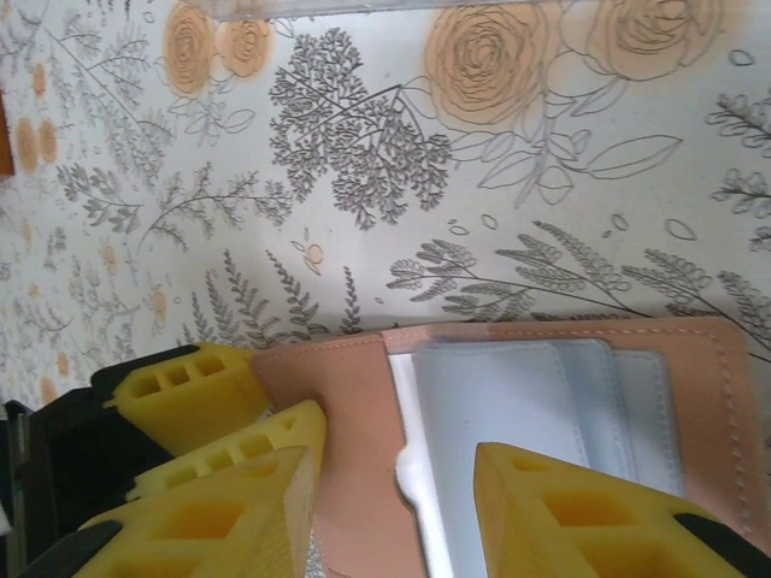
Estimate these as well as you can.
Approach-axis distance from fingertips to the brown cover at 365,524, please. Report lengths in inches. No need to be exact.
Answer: 2 in.
